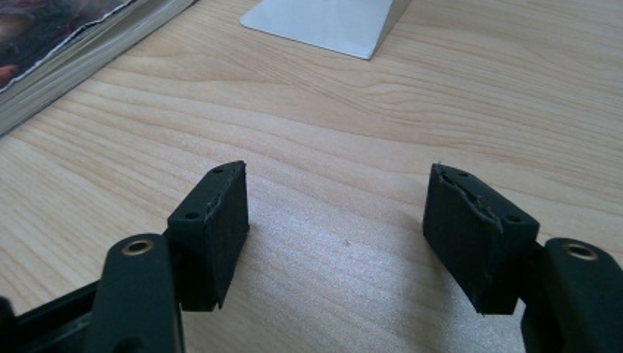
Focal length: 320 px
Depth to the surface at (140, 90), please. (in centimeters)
15.0 centimeters.

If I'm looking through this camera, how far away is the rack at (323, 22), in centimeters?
18.9 centimeters.

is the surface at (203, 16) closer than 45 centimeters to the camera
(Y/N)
Y.

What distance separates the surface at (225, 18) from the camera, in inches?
7.5 inches.

